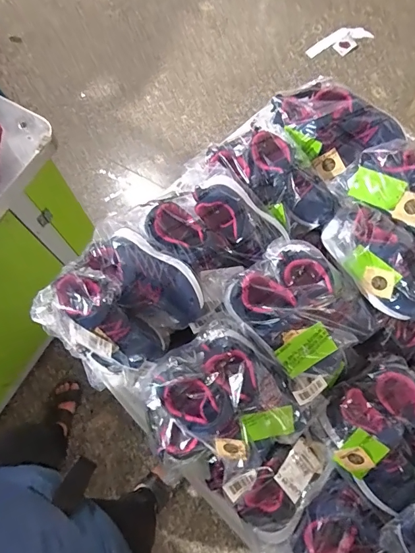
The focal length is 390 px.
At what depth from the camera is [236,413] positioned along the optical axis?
0.532 meters

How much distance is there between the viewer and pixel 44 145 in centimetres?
80.4

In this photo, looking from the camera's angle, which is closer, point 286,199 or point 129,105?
point 286,199

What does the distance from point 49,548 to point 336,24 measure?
2336mm

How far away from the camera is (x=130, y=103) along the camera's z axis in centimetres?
164.1

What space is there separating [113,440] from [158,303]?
0.904 metres

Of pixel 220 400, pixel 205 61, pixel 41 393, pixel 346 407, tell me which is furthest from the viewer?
pixel 205 61

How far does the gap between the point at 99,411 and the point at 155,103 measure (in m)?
1.248

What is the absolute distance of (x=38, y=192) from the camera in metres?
0.879

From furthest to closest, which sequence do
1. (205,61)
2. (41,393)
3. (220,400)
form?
(205,61) > (41,393) > (220,400)

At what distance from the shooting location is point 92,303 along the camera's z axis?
0.564 m

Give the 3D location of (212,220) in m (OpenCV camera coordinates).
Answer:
(0.007, -0.085, 0.594)

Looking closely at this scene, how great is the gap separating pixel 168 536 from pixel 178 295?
1.015 meters

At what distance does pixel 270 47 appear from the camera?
1.830 meters

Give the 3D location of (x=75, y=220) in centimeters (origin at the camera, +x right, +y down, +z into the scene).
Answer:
(-34.0, -14.3, 101.0)

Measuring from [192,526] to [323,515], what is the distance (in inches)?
31.65

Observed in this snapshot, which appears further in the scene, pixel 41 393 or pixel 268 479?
pixel 41 393

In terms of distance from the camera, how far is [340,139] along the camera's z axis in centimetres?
71.5

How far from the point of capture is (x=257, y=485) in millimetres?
573

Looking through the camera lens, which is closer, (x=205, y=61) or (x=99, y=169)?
(x=99, y=169)

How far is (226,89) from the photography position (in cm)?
175.2

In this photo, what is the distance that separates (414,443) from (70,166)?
1473mm

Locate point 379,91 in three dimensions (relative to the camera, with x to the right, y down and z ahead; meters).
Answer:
(0.769, -0.825, 1.753)
